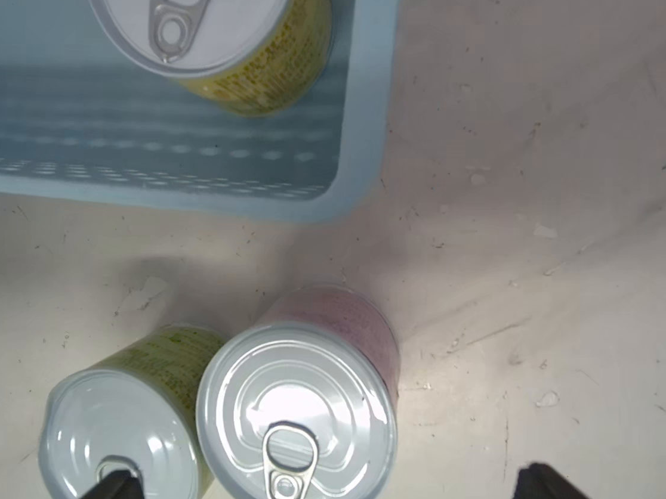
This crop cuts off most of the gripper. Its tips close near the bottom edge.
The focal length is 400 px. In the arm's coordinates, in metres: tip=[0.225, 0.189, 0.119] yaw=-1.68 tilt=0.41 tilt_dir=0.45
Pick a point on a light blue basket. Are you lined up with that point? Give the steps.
Light blue basket: at (3, 100)
Spot straight below the gripper: (357, 398)
Gap right in the image ~ -0.206 m
Gap up in the image ~ 0.115 m
Image right, in the arm's axes = (cos(yaw), sin(yaw)) = (cos(-1.68), sin(-1.68)) = (-0.109, -0.994)
Image up, in the arm's axes = (-sin(yaw), cos(yaw)) = (0.994, -0.109)
Move = gap right * image right + gap up * image up = -0.206 * (-0.109, -0.994) + 0.115 * (0.994, -0.109) = (0.137, 0.192) m
New position = tip + move = (0.225, 0.189) + (0.137, 0.192) = (0.362, 0.381) m
Distance to move = sqrt(0.137**2 + 0.192**2) = 0.236 m
Lined up (within 0.02 m)? 0.236 >= 0.02, so no
